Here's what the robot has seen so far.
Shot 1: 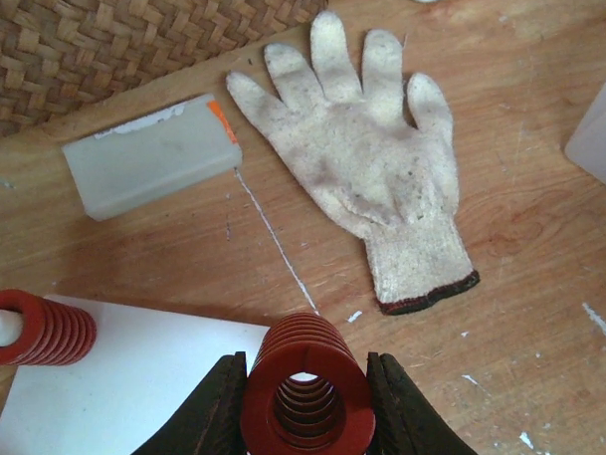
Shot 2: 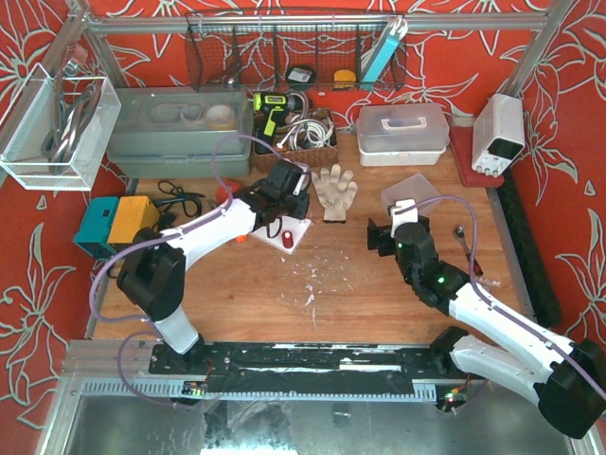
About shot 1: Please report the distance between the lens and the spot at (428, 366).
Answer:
22.5 cm
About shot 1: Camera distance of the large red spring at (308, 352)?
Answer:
8.3 cm
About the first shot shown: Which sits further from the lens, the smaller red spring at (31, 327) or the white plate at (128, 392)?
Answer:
the white plate
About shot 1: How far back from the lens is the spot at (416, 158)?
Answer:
24.1 cm
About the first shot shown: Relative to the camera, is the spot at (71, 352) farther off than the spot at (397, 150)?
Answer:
no
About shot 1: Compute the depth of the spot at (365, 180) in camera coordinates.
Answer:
25.4 cm
